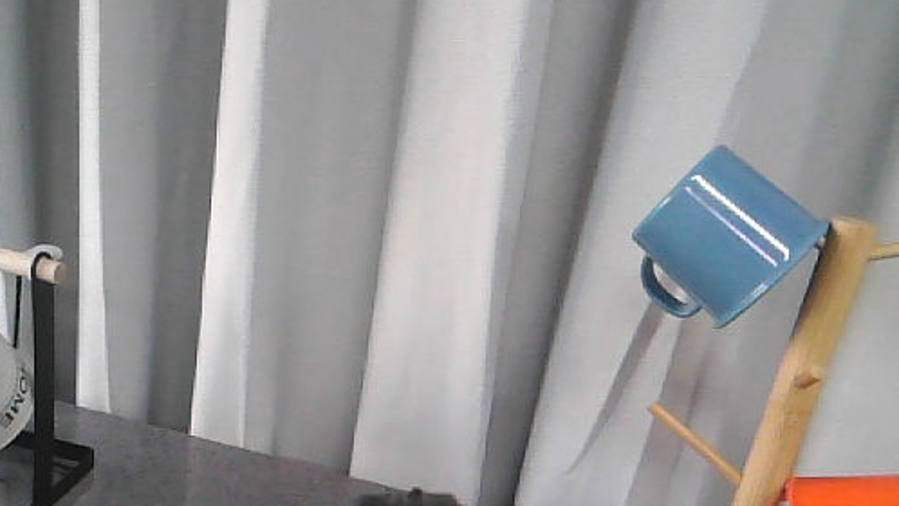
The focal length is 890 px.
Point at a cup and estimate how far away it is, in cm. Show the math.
Location: (726, 234)
Edge pixels: (669, 195), (767, 288)
Size in the image = sqrt((767 - 669)**2 + (288 - 195)**2) = 135 px
True size ~ 6.5 cm
Depth = focal length * true size / size in the image = 890 * 6.5 / 135 = 42.9 cm
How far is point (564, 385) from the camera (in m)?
0.636
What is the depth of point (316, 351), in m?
0.698
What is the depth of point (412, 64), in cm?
59.6
